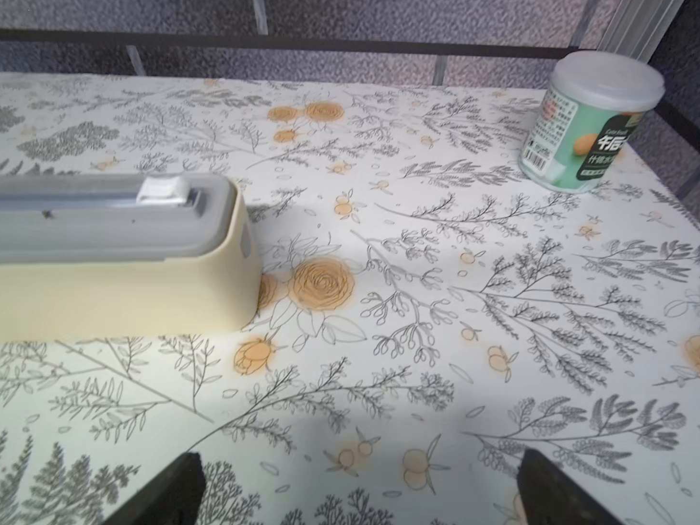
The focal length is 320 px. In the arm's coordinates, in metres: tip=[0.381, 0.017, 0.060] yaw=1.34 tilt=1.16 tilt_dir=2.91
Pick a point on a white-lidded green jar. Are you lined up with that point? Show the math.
White-lidded green jar: pixel (587, 120)
Where the gripper would land, going straight down: (353, 500)
Error right in the picture ≈ 0.158 m
Error up in the picture ≈ 0.205 m
Picture right, in the arm's axes = (cos(yaw), sin(yaw)) = (cos(1.34), sin(1.34)) = (0.229, 0.973)
Picture up, in the arm's axes = (-sin(yaw), cos(yaw)) = (-0.973, 0.229)
Move = error right × picture right + error up × picture up = 0.158 × (0.229, 0.973) + 0.205 × (-0.973, 0.229) = (-0.163, 0.201) m
New position = tip + move = (0.381, 0.017) + (-0.163, 0.201) = (0.218, 0.218) m
Length of the move = √((-0.163)² + 0.201²) = 0.259 m
Lined up (within 0.02 m)? 0.259 ≥ 0.02, so no
